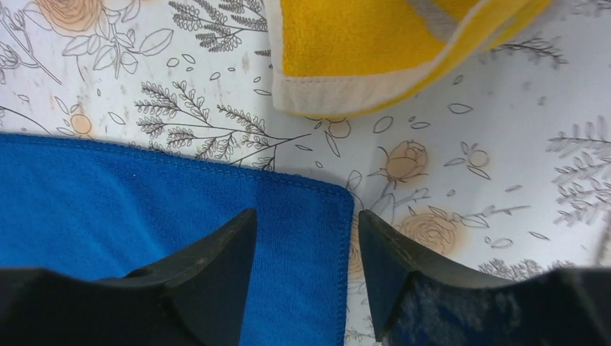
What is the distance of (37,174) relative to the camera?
0.187 metres

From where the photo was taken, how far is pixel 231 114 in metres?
0.147

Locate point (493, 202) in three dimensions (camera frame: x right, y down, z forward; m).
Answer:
(0.082, 0.011, 0.137)

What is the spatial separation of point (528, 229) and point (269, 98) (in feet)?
0.426

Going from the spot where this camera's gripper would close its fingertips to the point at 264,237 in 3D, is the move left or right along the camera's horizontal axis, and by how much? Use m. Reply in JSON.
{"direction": "left", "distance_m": 0.023}

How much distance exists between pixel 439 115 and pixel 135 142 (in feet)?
0.495

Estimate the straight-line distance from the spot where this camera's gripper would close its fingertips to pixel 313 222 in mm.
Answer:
12

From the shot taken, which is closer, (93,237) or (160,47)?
(160,47)

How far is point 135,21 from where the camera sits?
0.140 meters

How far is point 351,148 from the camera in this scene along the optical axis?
141mm

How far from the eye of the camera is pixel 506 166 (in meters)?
0.130

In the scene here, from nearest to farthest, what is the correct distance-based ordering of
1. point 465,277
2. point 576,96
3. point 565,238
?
point 465,277 → point 576,96 → point 565,238

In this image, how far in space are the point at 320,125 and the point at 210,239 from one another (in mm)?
69

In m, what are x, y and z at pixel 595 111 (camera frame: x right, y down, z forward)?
(0.107, -0.025, 0.116)

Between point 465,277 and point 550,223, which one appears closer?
point 465,277

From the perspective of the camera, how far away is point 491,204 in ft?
0.450

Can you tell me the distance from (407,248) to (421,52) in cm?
6.7

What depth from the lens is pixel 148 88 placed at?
15.1cm

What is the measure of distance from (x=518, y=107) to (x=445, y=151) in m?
0.031

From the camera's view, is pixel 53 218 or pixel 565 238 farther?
pixel 53 218

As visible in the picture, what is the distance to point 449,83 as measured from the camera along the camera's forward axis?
123 millimetres

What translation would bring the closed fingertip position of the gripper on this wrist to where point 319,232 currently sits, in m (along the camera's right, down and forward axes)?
(0.007, 0.011, 0.011)

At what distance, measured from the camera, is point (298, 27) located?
123 mm

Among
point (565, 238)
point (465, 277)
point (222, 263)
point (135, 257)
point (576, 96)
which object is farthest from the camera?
point (135, 257)

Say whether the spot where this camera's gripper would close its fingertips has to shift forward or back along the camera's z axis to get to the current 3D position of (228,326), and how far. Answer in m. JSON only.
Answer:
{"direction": "back", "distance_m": 0.054}

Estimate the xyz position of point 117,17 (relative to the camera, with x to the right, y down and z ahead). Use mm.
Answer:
(-87, -73, 141)

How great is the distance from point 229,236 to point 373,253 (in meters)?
0.050
